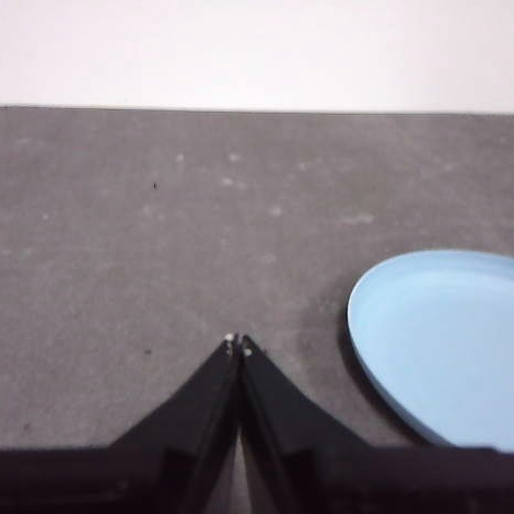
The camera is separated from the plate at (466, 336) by 33.1 centimetres.
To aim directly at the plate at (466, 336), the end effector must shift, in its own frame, down.
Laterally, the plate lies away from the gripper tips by 15.1 centimetres right.
